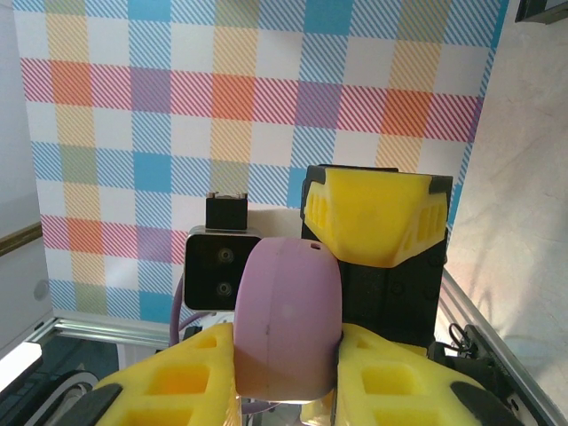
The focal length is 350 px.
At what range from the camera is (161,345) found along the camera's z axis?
866 mm

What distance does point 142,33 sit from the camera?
69.3cm

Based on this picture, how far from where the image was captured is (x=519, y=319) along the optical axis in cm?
45.5

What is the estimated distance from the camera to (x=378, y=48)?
663 millimetres

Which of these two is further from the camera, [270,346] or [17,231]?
[17,231]

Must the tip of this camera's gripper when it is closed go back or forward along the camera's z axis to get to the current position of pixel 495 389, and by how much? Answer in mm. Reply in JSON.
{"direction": "back", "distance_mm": 33}

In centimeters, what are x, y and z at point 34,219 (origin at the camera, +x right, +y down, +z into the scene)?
(-140.8, 3.1, 197.9)

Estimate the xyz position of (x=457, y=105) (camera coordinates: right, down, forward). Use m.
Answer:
(0.348, -0.214, 0.678)

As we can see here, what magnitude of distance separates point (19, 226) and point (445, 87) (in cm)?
217.0

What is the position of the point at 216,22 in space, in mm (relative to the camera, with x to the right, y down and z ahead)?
(-124, -374, 676)

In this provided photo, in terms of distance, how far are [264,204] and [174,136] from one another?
243 mm

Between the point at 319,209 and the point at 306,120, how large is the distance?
24.17 inches

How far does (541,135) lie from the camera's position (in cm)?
45.3

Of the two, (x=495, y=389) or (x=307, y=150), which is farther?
(x=307, y=150)

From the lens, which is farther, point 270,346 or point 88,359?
point 88,359

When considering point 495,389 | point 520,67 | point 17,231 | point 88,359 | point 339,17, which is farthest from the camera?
point 88,359

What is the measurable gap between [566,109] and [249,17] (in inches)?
21.21

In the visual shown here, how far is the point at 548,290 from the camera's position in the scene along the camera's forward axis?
41.1 cm

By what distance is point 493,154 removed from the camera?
0.56 m

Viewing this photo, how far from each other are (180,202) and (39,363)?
488 millimetres

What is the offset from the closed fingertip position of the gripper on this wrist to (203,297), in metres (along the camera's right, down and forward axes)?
(-0.040, 0.007, 0.084)

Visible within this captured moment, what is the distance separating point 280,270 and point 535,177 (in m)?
0.50

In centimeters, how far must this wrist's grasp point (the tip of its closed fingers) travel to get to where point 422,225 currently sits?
5.7

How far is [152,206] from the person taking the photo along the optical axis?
0.80 m

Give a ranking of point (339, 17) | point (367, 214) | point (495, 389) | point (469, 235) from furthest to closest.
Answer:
point (339, 17) > point (469, 235) > point (367, 214) > point (495, 389)

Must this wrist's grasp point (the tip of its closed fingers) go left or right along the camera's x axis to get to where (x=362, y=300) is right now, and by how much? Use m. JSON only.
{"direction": "right", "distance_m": 0.039}

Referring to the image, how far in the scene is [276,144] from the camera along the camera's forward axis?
73.3 centimetres
